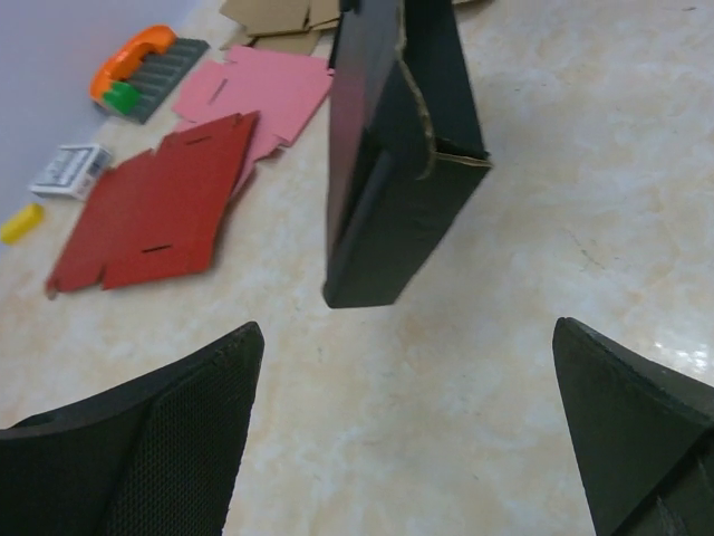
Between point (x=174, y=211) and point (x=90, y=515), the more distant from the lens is point (x=174, y=211).
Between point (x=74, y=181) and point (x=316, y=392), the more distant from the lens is point (x=74, y=181).
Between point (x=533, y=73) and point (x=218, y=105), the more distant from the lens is point (x=218, y=105).
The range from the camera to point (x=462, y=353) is 265 mm.
